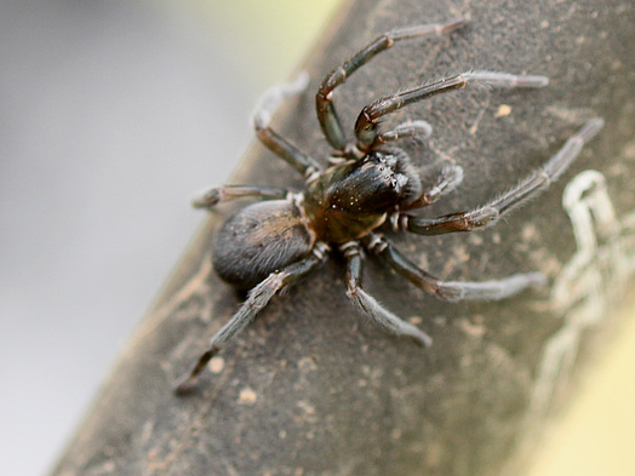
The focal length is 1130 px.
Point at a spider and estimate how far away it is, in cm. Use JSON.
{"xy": [360, 201], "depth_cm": 6.8}
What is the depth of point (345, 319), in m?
0.06
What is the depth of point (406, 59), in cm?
5.7
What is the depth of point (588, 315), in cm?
6.1
